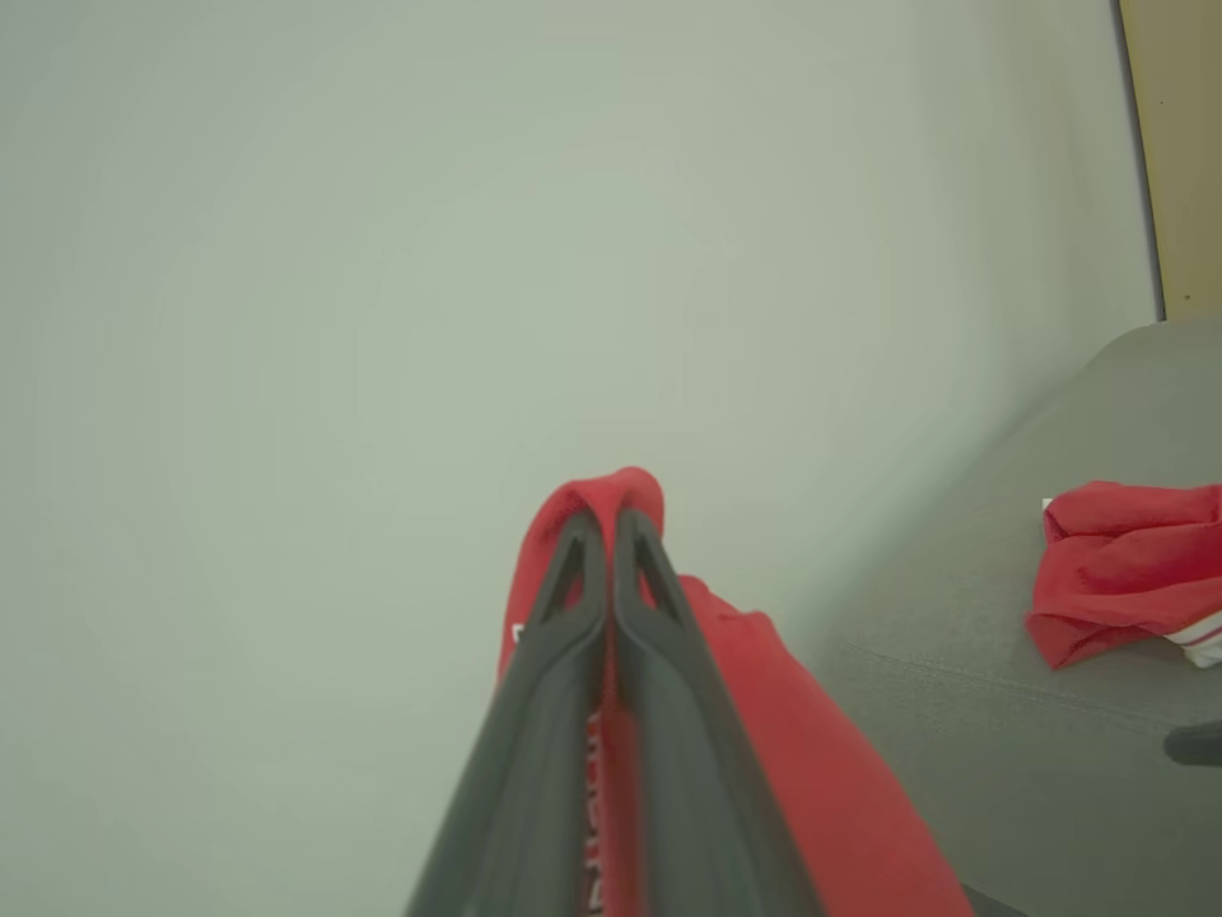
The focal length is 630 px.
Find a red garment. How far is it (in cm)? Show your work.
Position in the image: (1183, 564)
Endpoints: (1216, 486), (1218, 660)
Size in the image = √((1218 − 1216)² + (660 − 486)²) = 174 px
True size ≈ 11.0 cm
Depth = focal length × true size ÷ size in the image = 630 × 11.0 ÷ 174 = 39.8 cm
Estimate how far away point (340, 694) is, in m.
0.46
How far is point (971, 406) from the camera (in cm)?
96.1
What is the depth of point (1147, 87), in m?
1.24
